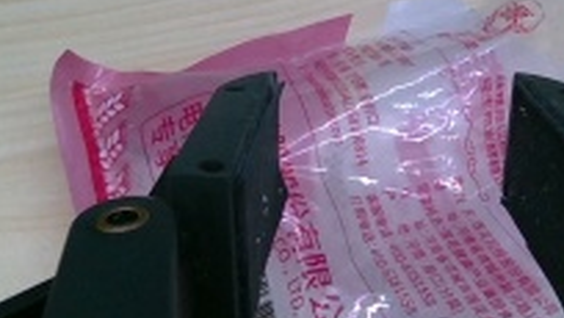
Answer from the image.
**Question:** Estimate the camera's range to the plastic packet at column 432, row 206.
**Answer:** Approximately 6.1 inches.

**Question:** Looking at this photo, what's the depth of point column 322, row 272?
**Answer:** Approximately 5.5 inches.

**Question:** How far away does point column 56, row 255 sit from the point where this was shot?
**Answer:** Approximately 7.5 inches.

**Question:** I want to know how far point column 20, row 170 is from the camera.
**Answer:** Approximately 8.2 inches.

**Question:** In this picture, how far from the camera is point column 283, row 9?
**Answer:** Approximately 9.8 inches.

**Question:** What's the camera's distance to point column 98, row 26?
**Answer:** Approximately 9.6 inches.

**Question:** Quick one: depth of point column 261, row 228?
**Answer:** Approximately 3.5 inches.

**Question:** Depth of point column 258, row 42 from the viewer?
**Answer:** Approximately 7.9 inches.

